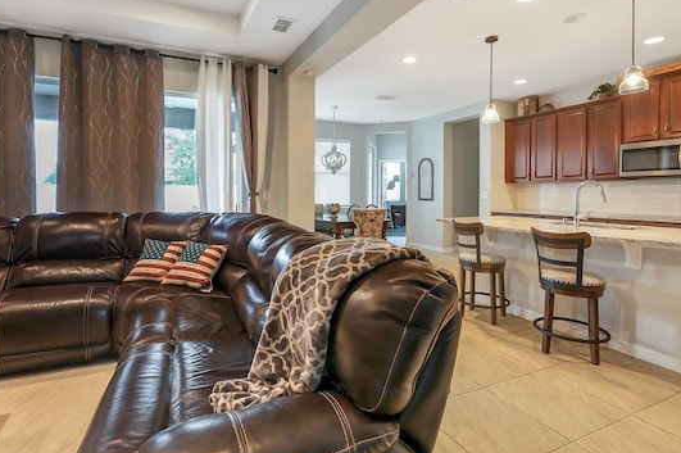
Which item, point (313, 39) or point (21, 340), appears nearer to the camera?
point (21, 340)

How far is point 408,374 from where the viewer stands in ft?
3.16

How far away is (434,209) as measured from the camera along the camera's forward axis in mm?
7705

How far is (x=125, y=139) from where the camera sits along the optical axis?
4.03 m

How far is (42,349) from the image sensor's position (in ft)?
8.33

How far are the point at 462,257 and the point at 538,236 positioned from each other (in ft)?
2.82

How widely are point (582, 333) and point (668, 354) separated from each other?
1.94ft

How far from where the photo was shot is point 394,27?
3669 millimetres

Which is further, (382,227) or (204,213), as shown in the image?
(382,227)

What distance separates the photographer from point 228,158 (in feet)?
14.5

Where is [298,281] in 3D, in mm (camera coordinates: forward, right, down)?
(1320, -137, 180)

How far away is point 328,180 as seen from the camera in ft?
30.2

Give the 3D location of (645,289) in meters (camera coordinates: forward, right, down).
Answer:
(2.68, 2.09, 0.43)

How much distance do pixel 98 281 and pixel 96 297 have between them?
18.1 inches

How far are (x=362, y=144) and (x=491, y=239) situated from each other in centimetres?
565

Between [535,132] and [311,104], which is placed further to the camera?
[535,132]

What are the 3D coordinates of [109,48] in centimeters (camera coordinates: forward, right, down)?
(397, -224, -173)

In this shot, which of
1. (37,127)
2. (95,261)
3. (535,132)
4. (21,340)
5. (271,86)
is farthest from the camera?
(535,132)

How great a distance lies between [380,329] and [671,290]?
8.46 feet

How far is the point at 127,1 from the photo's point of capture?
3454 millimetres

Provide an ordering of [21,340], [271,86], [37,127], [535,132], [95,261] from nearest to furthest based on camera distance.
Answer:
1. [21,340]
2. [95,261]
3. [37,127]
4. [271,86]
5. [535,132]

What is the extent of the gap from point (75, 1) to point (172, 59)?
1085 millimetres

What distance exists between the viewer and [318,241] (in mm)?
1833
